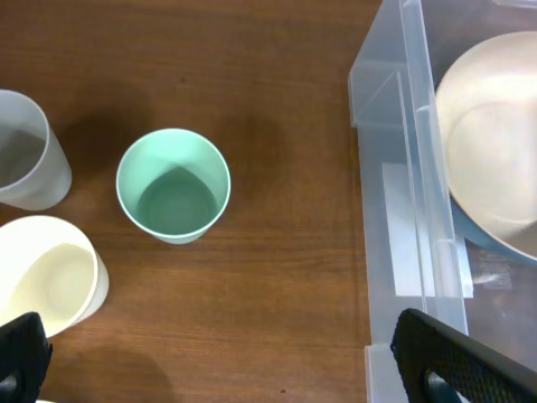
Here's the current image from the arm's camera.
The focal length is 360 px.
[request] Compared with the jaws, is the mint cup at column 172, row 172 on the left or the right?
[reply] left
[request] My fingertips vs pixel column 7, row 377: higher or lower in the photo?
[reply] higher
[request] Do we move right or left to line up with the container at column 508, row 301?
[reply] right
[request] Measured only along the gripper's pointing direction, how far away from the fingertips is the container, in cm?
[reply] 17.9 cm
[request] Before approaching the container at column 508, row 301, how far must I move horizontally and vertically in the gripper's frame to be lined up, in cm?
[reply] right by 25.3 cm, down by 14.8 cm
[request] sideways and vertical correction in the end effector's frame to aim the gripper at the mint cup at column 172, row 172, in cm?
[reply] left by 4.5 cm, down by 4.3 cm
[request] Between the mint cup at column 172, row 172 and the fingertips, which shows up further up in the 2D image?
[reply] the mint cup at column 172, row 172
